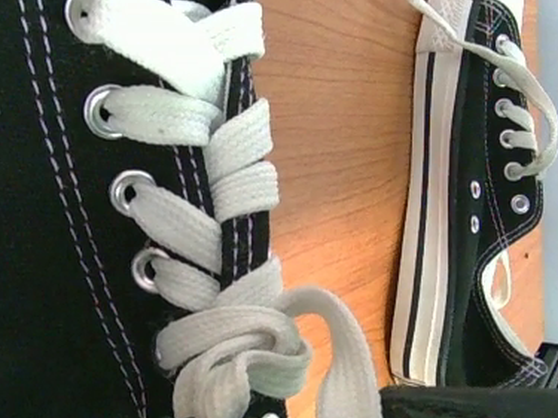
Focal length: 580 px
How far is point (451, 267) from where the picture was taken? The depth is 29.1 centimeters.
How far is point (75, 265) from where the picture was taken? 10.5 centimeters from the camera.
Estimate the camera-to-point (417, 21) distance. That's 33.1 centimeters.
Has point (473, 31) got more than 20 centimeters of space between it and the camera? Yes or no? yes
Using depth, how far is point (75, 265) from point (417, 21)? Somewhere around 27.6 centimeters.
